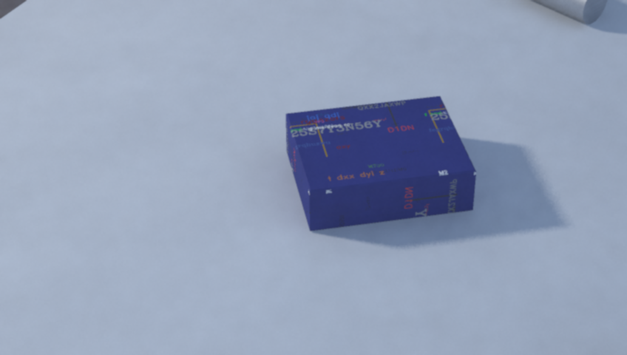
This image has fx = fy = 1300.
What distance separates the box located at [378, 163] from the camera, in m?
0.664

What distance separates the point at [386, 213] from the camera, in m?
0.665

What distance separates the point at [190, 168] from the camera, in m?
0.707

What distance separates the point at [199, 270] from the camera, in m?
0.640

